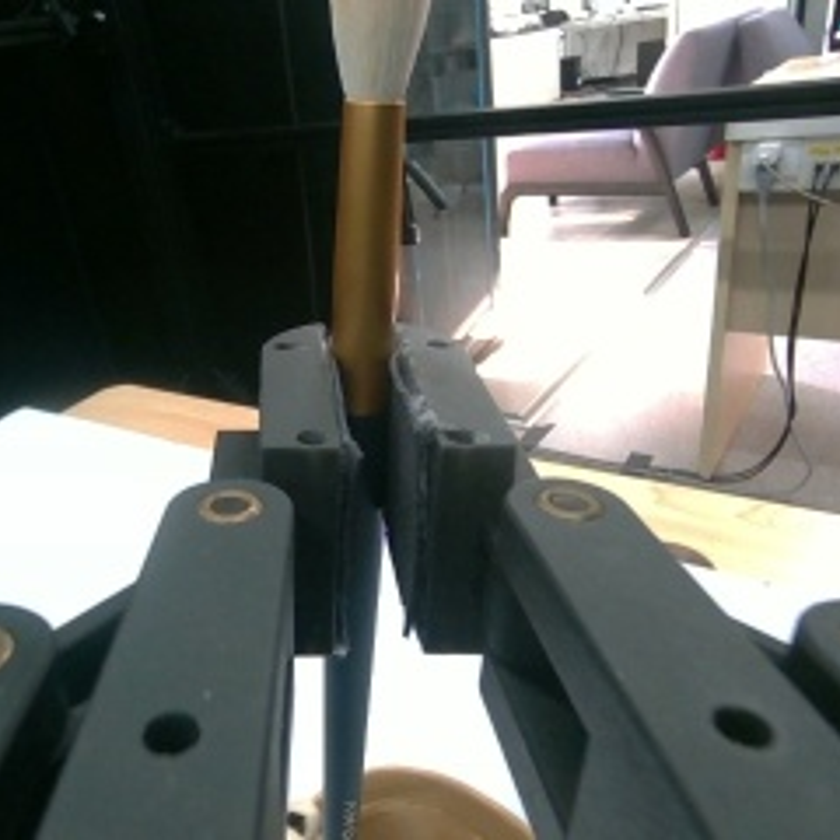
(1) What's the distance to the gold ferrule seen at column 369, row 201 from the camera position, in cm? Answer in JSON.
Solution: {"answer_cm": 10.1}
